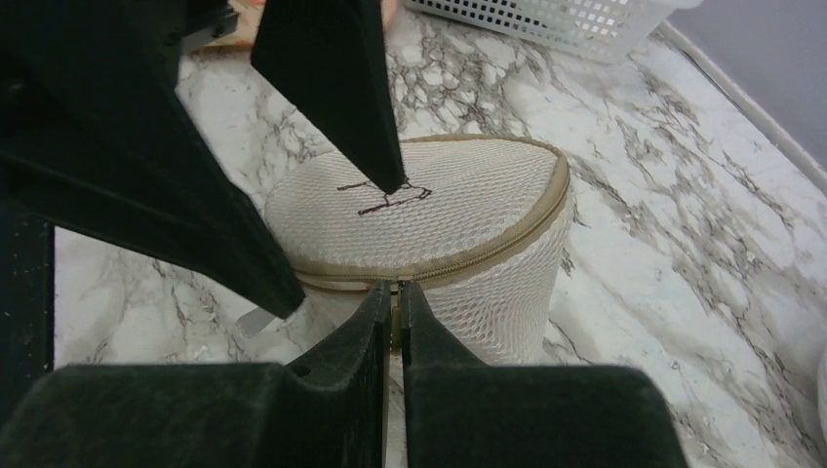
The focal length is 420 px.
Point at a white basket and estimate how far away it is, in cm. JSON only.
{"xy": [593, 28], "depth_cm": 47.4}
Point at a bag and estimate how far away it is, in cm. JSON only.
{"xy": [463, 234], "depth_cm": 16.2}
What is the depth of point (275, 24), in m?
0.143
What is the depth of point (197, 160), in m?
0.092
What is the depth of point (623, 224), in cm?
39.0
